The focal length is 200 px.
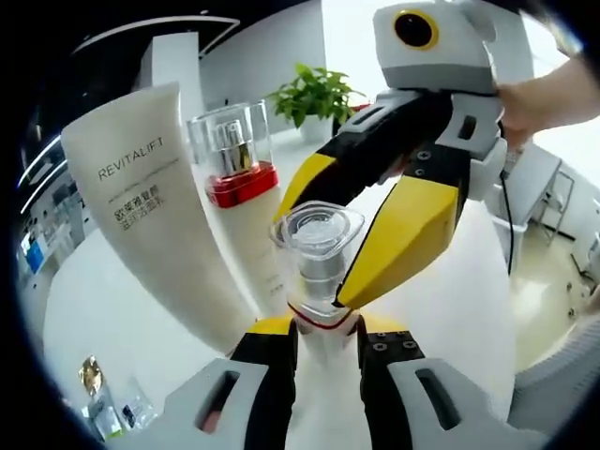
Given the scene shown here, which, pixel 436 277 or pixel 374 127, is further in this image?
pixel 436 277

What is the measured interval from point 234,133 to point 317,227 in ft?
0.21

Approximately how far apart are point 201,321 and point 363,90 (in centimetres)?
228.7

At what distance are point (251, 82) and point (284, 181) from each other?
102.44 inches

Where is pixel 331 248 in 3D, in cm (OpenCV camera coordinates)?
(0.4, 0.6, 6.6)

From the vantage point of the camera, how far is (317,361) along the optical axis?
5.12 inches

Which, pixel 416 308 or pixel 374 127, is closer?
pixel 374 127

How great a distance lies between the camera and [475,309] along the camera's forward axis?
14.0cm

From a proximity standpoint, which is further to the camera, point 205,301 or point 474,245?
point 474,245

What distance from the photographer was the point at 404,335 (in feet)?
0.26

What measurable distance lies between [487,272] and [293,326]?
22.8 cm

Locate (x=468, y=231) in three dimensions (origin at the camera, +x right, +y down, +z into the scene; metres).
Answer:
(0.221, 0.001, 0.238)

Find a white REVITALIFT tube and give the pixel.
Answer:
(141,206)

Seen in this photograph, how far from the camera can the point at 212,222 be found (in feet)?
0.29

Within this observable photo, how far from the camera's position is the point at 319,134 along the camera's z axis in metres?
0.76

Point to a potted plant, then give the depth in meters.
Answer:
[314,94], 0.652 meters

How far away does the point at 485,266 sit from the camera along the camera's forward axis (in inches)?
7.09

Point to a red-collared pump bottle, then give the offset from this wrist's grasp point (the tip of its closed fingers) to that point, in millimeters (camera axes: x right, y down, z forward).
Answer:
[239,178], offset (-37, -76, -34)

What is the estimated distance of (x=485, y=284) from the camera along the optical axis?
0.16m

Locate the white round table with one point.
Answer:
[122, 309]

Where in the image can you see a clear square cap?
[319, 246]

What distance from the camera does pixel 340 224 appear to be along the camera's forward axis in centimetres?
7.2
